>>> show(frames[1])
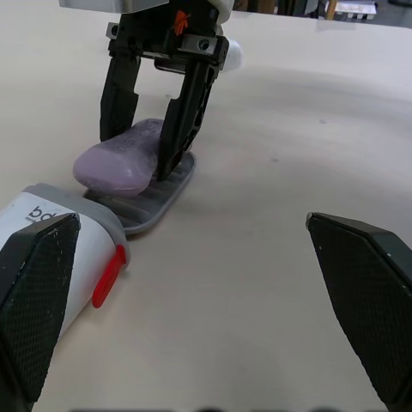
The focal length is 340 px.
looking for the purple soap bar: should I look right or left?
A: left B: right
A
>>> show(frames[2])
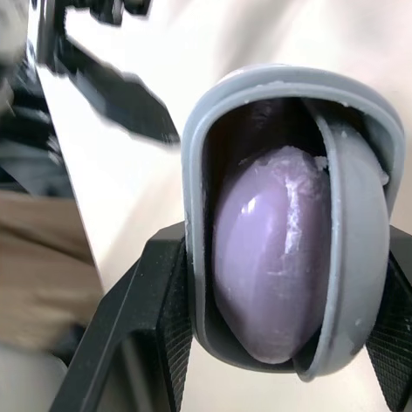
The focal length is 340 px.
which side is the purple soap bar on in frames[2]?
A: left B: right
B
